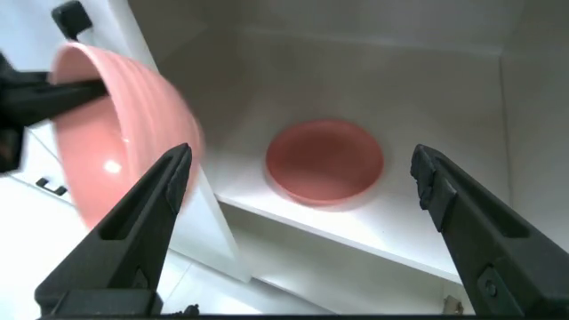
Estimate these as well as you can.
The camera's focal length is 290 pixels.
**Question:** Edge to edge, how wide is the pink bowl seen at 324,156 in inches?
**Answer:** about 6.2 in

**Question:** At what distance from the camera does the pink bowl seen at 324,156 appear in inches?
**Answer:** about 15.9 in

